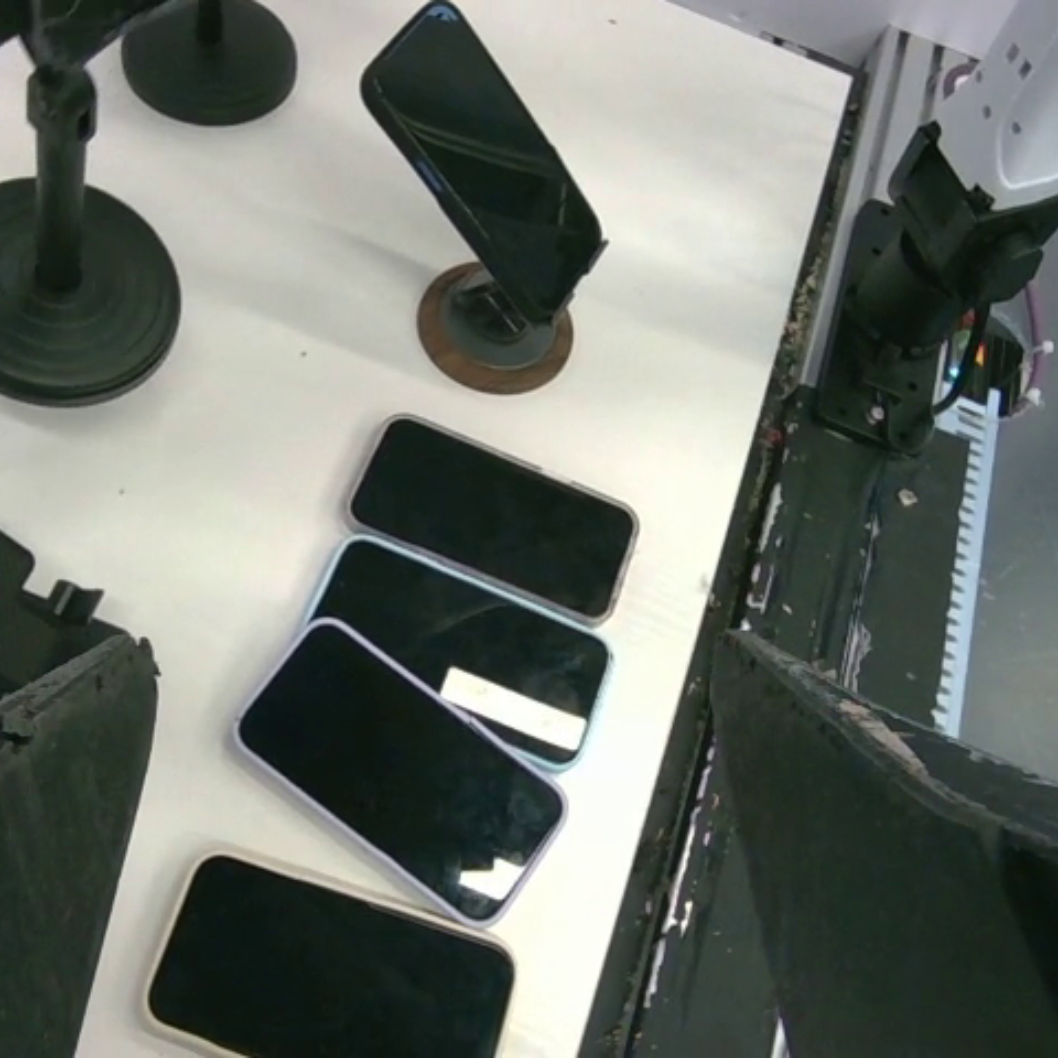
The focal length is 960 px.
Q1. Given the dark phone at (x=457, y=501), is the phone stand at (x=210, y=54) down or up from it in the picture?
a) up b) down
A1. a

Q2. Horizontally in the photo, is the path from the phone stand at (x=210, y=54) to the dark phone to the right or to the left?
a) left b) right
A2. b

